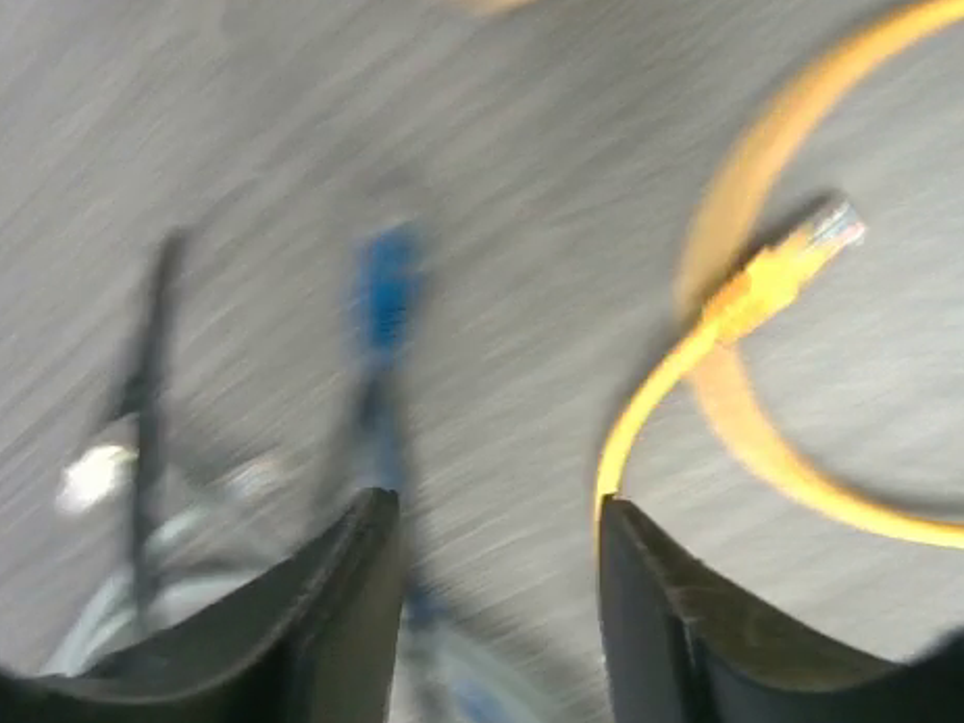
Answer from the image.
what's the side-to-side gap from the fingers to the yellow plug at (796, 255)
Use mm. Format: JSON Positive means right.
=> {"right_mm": 75}
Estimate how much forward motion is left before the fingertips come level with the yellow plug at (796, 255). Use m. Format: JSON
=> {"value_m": 0.081}
